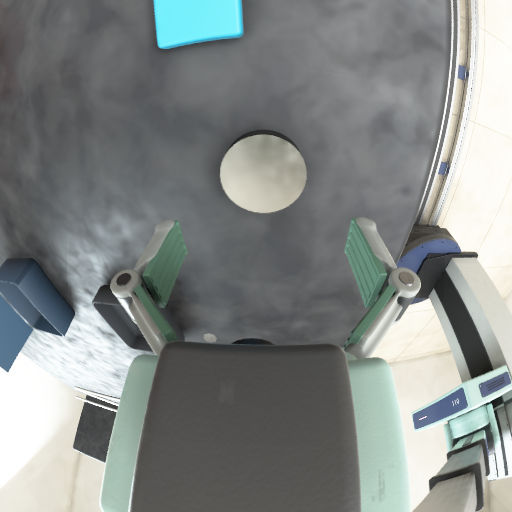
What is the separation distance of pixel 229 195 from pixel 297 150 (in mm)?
54

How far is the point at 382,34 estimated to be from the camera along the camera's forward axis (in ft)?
0.289

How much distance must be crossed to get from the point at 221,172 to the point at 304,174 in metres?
0.053

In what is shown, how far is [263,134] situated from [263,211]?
0.180 feet

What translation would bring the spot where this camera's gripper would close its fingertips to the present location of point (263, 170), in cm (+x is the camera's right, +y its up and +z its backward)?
(0.0, 4.2, -1.0)

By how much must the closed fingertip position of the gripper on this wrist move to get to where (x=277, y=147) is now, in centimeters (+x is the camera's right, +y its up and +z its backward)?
(0.8, 5.3, 0.0)

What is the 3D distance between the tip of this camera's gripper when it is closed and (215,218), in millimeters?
69

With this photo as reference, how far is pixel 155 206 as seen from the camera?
0.183 metres

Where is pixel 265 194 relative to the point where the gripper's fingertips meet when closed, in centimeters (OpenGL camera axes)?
(0.1, 2.9, -2.2)

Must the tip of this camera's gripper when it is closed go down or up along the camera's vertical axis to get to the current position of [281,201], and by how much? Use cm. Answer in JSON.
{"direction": "up", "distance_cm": 2.5}

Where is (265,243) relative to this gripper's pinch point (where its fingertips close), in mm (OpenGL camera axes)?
(3, -2, -70)

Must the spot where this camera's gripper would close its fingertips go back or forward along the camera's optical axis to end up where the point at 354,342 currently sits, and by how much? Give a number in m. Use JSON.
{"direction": "back", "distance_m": 0.060}

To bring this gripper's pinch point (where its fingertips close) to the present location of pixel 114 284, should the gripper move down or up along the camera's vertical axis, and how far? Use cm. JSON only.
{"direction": "down", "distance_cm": 2.5}

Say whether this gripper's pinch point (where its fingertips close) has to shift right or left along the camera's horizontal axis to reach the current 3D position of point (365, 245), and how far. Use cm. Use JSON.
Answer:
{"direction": "right", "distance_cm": 4.7}

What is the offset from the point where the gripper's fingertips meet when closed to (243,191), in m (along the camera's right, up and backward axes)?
(-0.013, 0.031, -0.021)

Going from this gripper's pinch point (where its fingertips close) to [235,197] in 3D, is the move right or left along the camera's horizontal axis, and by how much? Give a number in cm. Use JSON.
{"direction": "left", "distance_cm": 1.9}

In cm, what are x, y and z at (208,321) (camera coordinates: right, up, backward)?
(-6.0, -8.3, -29.5)

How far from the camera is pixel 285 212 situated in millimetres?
184

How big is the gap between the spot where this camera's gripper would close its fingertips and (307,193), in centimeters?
5.9

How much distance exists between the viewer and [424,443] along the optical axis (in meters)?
1.418
